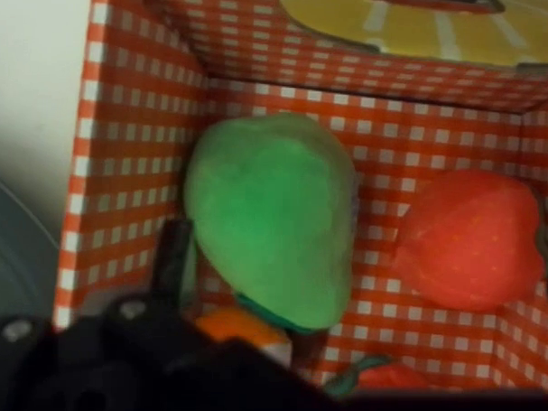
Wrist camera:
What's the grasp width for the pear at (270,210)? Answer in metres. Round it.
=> 0.06 metres.
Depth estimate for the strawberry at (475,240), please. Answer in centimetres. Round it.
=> 22 centimetres.
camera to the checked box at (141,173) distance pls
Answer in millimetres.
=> 218 millimetres.
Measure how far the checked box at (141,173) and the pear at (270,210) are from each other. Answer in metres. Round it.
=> 0.04 metres.
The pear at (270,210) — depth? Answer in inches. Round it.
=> 9 inches.
